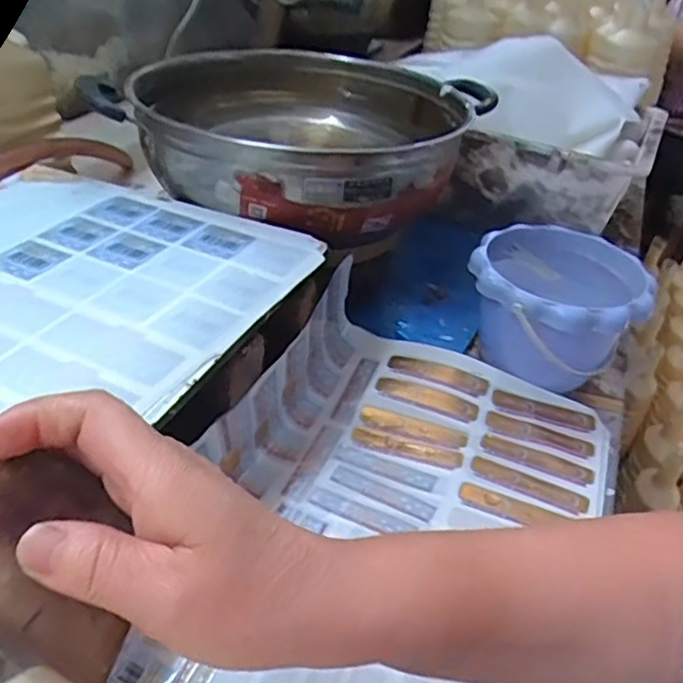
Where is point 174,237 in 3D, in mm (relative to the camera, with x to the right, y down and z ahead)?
(-135, -83, 523)

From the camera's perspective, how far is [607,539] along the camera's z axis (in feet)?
0.996

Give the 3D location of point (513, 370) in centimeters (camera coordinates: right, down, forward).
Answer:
(16.3, 2.7, 61.5)

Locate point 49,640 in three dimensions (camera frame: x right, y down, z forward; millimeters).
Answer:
(-98, 100, 218)

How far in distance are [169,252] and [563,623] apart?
0.374 metres

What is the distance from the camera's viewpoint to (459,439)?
553 mm

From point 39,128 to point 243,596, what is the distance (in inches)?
23.95

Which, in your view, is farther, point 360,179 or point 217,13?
point 217,13

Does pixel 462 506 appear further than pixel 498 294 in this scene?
No

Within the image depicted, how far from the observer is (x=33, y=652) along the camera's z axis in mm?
216

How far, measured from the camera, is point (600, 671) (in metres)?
0.283

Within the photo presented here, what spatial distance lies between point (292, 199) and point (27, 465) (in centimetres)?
35.3

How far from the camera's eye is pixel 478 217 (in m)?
0.864

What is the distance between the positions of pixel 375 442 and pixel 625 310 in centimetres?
23.3

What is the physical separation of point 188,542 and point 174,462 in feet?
0.089

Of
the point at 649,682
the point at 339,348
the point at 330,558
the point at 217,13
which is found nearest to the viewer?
the point at 330,558

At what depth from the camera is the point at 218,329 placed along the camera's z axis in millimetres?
430

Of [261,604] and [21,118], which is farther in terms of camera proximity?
[21,118]

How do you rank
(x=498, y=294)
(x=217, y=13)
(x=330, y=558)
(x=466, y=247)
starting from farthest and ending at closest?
(x=217, y=13) > (x=466, y=247) > (x=498, y=294) > (x=330, y=558)

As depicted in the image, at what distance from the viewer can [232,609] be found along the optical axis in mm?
211

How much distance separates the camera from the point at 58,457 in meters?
0.233

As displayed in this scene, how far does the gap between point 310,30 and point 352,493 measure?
3.322 feet

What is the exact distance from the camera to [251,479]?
1.620ft
